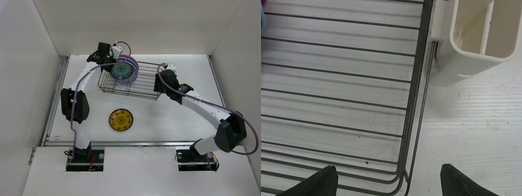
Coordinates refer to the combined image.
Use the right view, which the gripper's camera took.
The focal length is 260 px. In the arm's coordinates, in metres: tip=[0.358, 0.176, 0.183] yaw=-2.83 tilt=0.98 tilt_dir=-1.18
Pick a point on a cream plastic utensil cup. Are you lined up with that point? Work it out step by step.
Cream plastic utensil cup: pixel (485, 23)
Where the gripper would land, going straight down: (408, 166)
Error right in the image ≈ 0.068 m
Error up in the image ≈ 0.110 m
Image right, in the arm's axes = (cos(yaw), sin(yaw)) = (cos(-2.83), sin(-2.83)) = (-0.952, -0.307)
Image up, in the arm's axes = (-sin(yaw), cos(yaw)) = (0.307, -0.952)
Move = error right * image right + error up * image up = 0.068 * (-0.952, -0.307) + 0.110 * (0.307, -0.952) = (-0.031, -0.126) m
Goal = tip + move = (0.358, 0.176) + (-0.031, -0.126) = (0.327, 0.050) m
Length of the move = sqrt((-0.031)^2 + (-0.126)^2) = 0.130 m
Lined up (within 0.02 m)? 0.130 >= 0.02, so no
